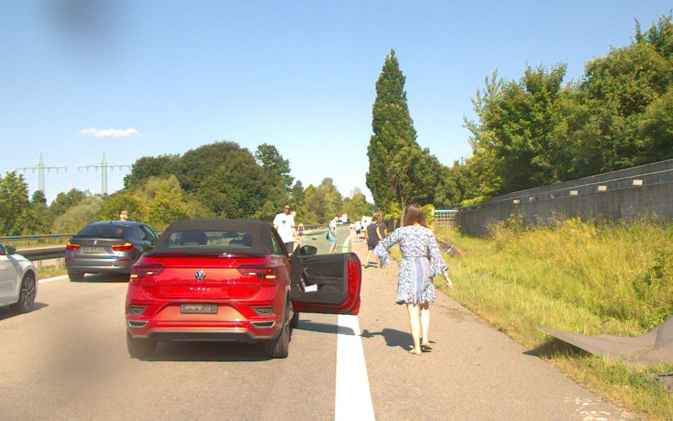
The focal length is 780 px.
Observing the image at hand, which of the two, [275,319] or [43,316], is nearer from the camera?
[275,319]

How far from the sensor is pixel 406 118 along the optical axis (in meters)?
66.2

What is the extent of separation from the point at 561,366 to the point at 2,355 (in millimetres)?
6312

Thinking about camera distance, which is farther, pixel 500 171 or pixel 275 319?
pixel 500 171

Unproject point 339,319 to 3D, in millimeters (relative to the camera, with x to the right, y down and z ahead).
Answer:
(47, 1633, 12300)

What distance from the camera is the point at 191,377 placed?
780 centimetres

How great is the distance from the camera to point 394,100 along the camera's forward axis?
2604 inches

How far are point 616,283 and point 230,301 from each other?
9.00 meters

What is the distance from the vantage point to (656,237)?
16.0 meters

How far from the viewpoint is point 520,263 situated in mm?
23099

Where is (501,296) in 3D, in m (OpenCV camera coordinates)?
(2.92, 1.46, 13.76)

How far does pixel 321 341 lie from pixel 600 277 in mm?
7968

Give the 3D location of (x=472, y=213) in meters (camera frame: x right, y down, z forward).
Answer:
(7.35, 0.17, 41.81)

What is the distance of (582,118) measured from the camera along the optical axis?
23377mm

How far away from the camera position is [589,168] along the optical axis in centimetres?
2694

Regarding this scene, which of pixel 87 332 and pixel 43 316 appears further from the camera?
pixel 43 316

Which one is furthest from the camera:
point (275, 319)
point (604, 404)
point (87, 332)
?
point (87, 332)

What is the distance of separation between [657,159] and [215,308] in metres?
15.4

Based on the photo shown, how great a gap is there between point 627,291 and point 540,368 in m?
5.56

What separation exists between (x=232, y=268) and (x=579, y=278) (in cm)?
1055

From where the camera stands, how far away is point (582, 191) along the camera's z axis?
2355 cm

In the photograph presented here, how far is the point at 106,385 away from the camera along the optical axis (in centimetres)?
741

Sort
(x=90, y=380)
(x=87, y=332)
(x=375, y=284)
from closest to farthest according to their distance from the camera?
(x=90, y=380) < (x=87, y=332) < (x=375, y=284)
